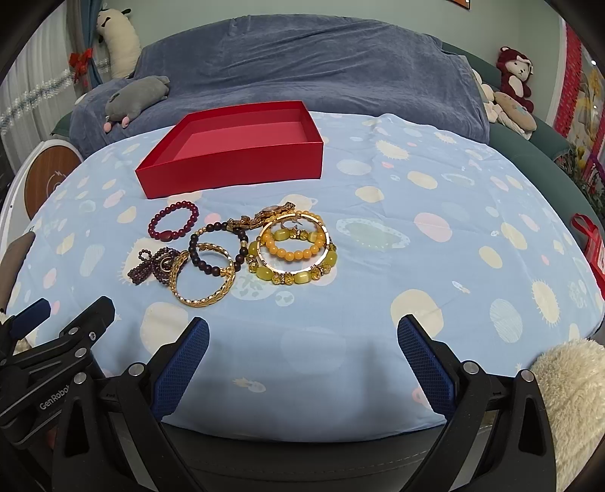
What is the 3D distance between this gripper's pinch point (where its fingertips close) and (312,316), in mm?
39

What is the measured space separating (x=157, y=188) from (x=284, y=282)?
21.9 centimetres

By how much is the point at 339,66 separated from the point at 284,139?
1.02 meters

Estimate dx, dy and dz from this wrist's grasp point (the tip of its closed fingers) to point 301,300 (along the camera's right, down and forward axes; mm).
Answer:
(-3, -2, 46)

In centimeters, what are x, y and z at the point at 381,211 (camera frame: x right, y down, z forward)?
(8.4, -4.7, 24.3)

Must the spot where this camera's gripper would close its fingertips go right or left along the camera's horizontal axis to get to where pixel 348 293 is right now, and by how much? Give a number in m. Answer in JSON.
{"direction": "right", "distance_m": 0.034}

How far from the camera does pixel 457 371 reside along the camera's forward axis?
63 mm

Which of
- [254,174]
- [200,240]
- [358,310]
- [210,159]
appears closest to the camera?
[358,310]

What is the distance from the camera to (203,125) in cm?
40.1

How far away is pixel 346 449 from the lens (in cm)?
10.6

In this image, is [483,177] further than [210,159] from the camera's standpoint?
Yes

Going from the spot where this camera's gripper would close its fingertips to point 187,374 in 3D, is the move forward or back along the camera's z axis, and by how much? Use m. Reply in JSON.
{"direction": "back", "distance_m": 0.047}

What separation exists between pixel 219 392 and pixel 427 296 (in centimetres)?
17.5

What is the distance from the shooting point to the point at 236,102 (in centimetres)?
80.4

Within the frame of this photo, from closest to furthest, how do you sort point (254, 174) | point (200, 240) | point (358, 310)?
1. point (358, 310)
2. point (200, 240)
3. point (254, 174)

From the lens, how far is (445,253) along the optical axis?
0.675ft

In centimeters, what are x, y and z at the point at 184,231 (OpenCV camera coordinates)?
(-12.5, -2.5, 22.3)

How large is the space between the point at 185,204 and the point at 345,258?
19.2cm

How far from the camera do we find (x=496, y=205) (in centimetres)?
27.0

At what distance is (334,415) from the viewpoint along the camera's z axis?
4.77 inches

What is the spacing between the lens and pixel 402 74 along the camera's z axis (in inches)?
36.85

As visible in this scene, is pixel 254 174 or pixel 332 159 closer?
pixel 254 174

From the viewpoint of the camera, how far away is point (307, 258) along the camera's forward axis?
196 mm

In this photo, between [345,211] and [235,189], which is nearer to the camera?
[345,211]

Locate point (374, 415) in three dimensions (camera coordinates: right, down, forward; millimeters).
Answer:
(45, 103, 119)

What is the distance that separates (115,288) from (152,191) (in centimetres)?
14.3

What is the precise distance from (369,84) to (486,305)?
4.071 feet
